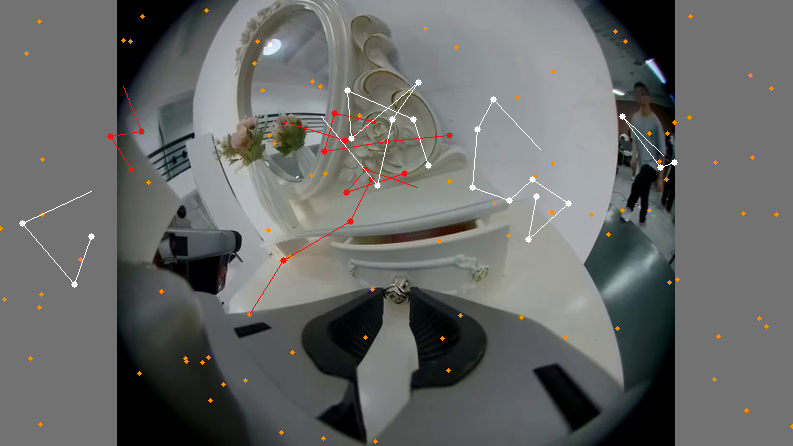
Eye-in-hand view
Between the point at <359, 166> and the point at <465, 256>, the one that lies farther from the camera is the point at <359, 166>.
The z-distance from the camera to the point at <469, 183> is 0.143 meters.
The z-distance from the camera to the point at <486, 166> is 0.195 meters.
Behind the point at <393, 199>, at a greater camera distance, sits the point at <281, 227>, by 0.103 meters.
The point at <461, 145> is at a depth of 0.189 meters.
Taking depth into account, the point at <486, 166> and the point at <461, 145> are 0.059 meters apart.
